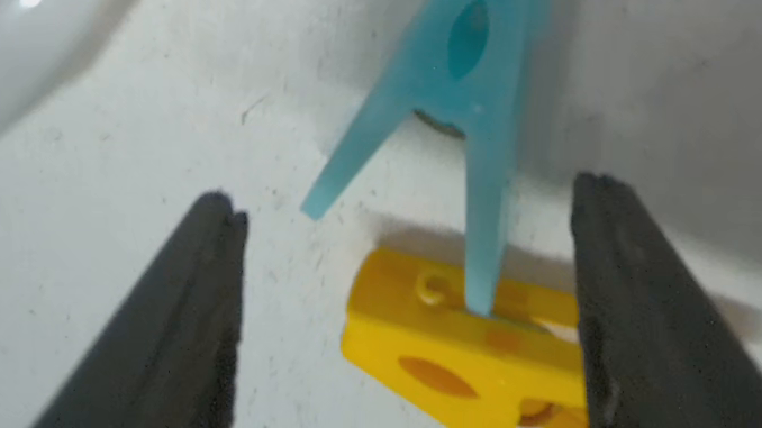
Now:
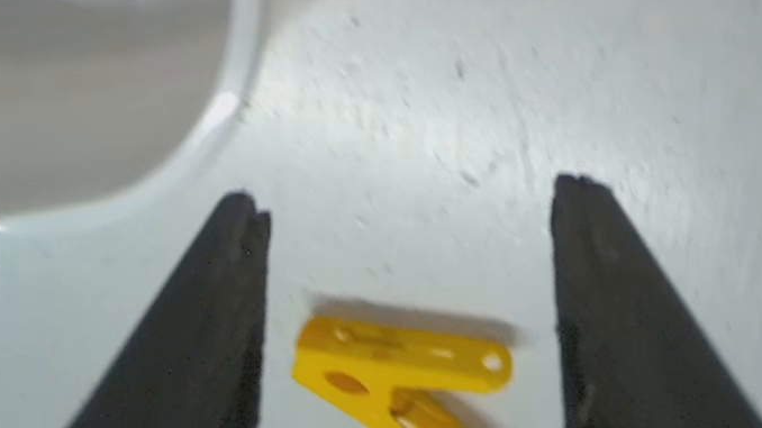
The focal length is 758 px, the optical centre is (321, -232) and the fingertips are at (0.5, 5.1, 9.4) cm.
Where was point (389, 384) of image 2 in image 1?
[516, 392]
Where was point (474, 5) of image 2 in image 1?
out of view
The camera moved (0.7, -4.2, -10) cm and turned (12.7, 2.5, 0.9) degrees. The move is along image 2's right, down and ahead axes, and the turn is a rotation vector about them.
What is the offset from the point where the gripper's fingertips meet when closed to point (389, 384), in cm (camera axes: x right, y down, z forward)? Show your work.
In image 1: (516, 392)
Lens distortion: small
With the camera's turn undone = (516, 392) rotated by (-12.7, -2.5, -0.9) degrees = (540, 728)
Shift in y = 728 - 384 = 344 px
Pixels from centre = 728 - (-232) = 960 px
Depth = (focal length * move down - pixels from centre * move ahead) / shift = (758 * (-4.2) - 960 * (-10)) / 344 = (-3183.6 - (-9600)) / 344 = 6416.4 / 344 = 18.7 cm
Right of the camera: about 1.7 cm
Down from the camera: about 14.2 cm
Offset = (right, down, depth) - fingertips = (1.7, 14.2, 18.7) - (0.5, 5.1, 9.4) = (1.2, 9.1, 9.3) cm
Between the fingers? no
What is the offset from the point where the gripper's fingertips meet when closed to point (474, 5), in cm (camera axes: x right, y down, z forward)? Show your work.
In image 1: out of view, so can't triangulate
Estimated depth: about 18.2 cm
Right of the camera: about 3.7 cm
Down from the camera: about 5.3 cm
Offset = (right, down, depth) - fingertips = (3.7, 5.3, 18.2) - (0.5, 5.1, 9.4) = (3.2, 0.2, 8.8) cm
Between the fingers? no
